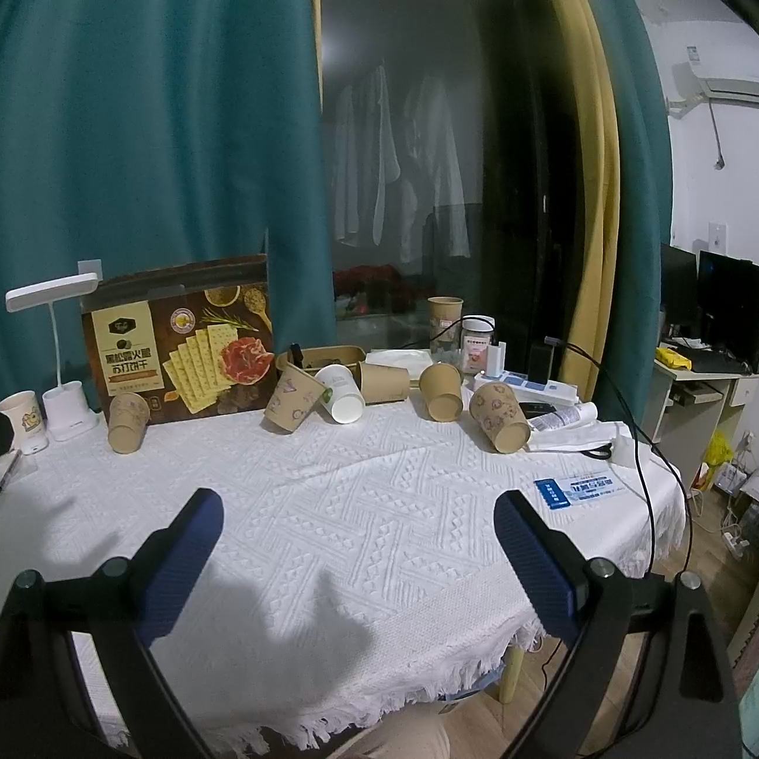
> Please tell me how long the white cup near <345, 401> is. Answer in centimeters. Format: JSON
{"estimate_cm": 10.1}
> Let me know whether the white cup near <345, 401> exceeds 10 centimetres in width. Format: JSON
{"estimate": false}
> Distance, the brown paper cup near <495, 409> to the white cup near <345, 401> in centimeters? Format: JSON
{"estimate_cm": 22.0}
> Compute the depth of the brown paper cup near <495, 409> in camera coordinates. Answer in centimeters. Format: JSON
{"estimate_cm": 45.3}
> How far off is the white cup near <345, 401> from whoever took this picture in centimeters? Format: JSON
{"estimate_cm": 54.1}
